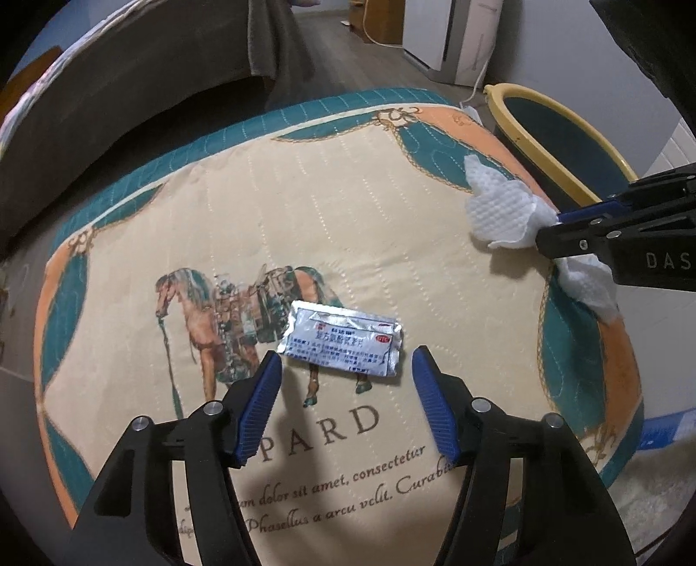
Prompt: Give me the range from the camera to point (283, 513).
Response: Close to 3.7 inches.

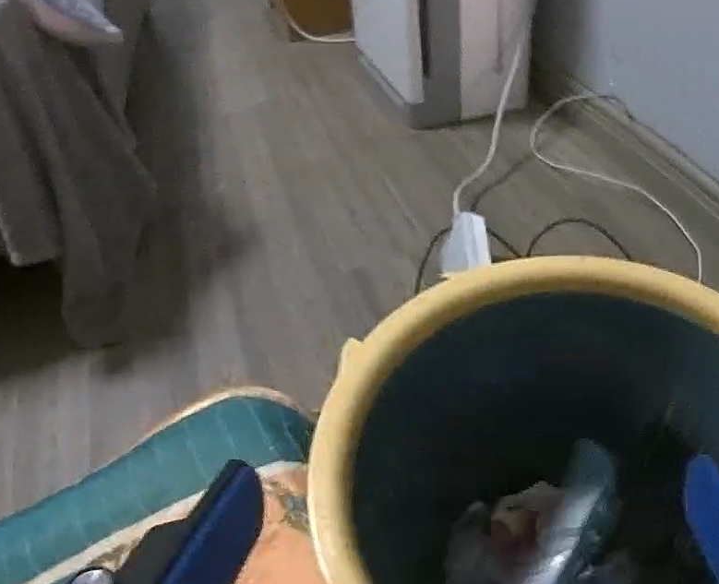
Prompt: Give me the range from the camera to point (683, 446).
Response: Close to 12.4 inches.

